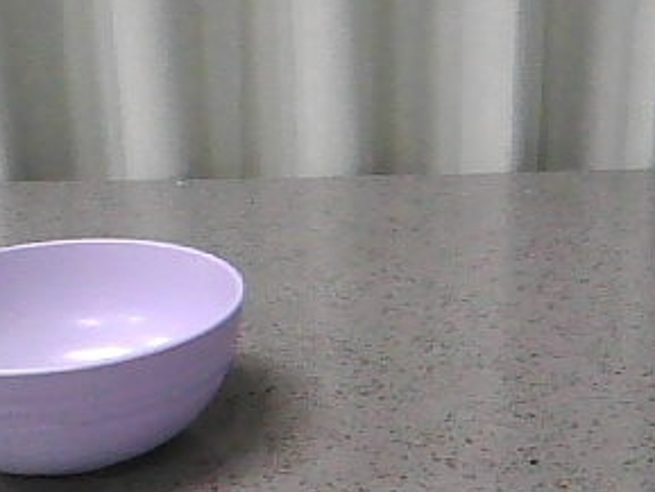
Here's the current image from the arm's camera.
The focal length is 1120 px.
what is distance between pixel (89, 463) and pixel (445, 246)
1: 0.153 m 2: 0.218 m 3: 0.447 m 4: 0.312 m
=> 4
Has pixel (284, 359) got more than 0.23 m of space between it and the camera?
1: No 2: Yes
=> 2
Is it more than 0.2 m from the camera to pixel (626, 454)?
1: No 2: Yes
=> 2
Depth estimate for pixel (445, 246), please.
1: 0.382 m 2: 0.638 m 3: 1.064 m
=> 2
